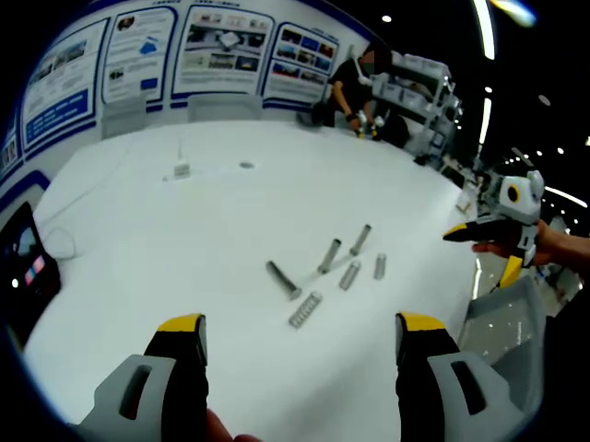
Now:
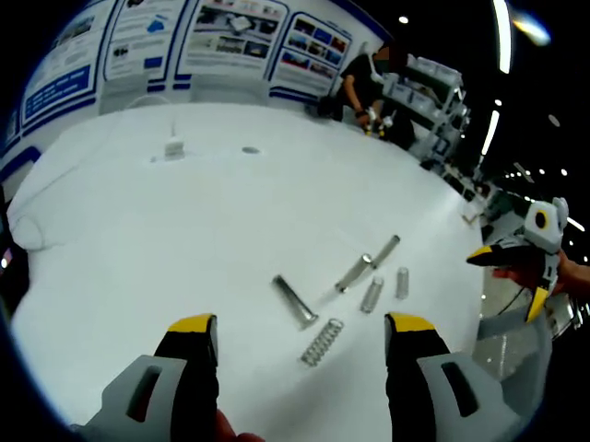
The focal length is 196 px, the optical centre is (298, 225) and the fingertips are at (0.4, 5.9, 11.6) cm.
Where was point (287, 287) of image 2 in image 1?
[277, 269]
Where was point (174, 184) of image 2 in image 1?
[185, 199]
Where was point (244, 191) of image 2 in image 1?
[243, 200]
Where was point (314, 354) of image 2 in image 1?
[298, 319]
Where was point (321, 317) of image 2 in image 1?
[304, 290]
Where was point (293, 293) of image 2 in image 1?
[281, 273]
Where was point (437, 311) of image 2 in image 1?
[418, 292]
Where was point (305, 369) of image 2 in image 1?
[290, 330]
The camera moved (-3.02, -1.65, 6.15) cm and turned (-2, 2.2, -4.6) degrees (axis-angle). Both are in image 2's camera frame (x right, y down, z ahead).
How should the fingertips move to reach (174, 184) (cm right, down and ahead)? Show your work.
In image 1: (185, 199)
Lens distortion: too large to triangulate
Estimated depth ≈ 25.0 cm
Right of the camera ≈ -18.7 cm
Down from the camera ≈ -6.2 cm
Offset = (right, down, depth) - fingertips = (-18.7, -6.2, 25.0) - (0.4, 5.9, 11.6) = (-19.1, -12.1, 13.4) cm
Is that point where the fingertips would close? no
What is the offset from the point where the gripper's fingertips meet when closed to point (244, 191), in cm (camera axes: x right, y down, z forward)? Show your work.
In image 1: (243, 200)
Lens distortion: small
With the camera's turn undone = (243, 200) rotated by (2, -2.2, 4.6) degrees = (237, 188)
Parallax in x = 237 - 244 = -7 px, too small to triangulate
Estimated depth ≈ 29.1 cm
Right of the camera ≈ -8.2 cm
Down from the camera ≈ -5.3 cm
Offset = (right, down, depth) - fingertips = (-8.2, -5.3, 29.1) - (0.4, 5.9, 11.6) = (-8.6, -11.2, 17.5) cm
Is that point where the fingertips would close? no
